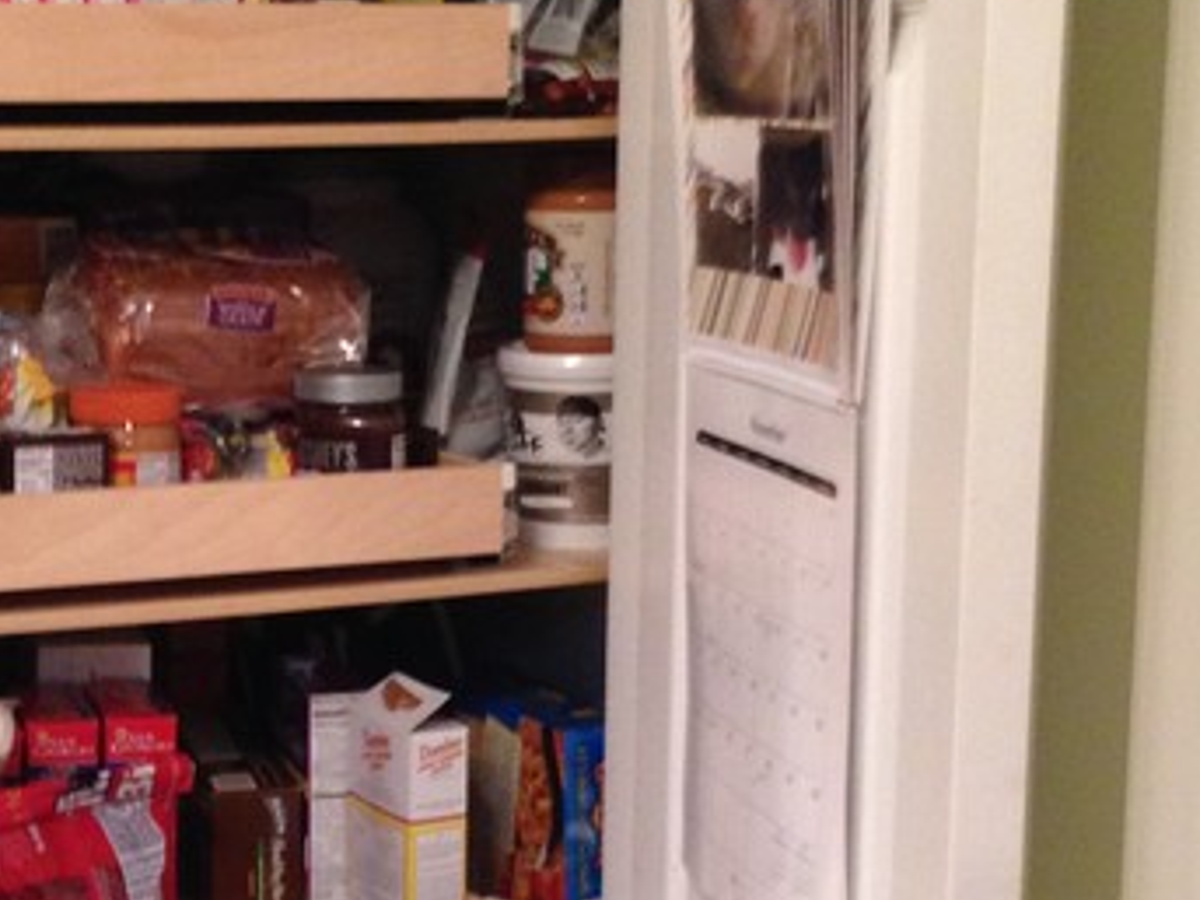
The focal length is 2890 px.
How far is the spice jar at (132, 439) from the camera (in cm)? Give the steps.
Opposite edges: (68, 421), (183, 421)
Actual size ≈ 7.1 cm
Apparent size = 183 - 68 = 115 px
Depth = focal length * actual size / apparent size = 2890 * 7.1 / 115 = 178.4 cm
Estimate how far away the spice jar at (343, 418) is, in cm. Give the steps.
Opposite edges: (291, 418), (407, 418)
Actual size ≈ 7.3 cm
Apparent size = 407 - 291 = 116 px
Depth = focal length * actual size / apparent size = 2890 * 7.3 / 116 = 181.9 cm
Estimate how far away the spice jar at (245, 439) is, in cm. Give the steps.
Opposite edges: (180, 445), (294, 445)
Actual size ≈ 7.2 cm
Apparent size = 294 - 180 = 114 px
Depth = focal length * actual size / apparent size = 2890 * 7.2 / 114 = 182.5 cm
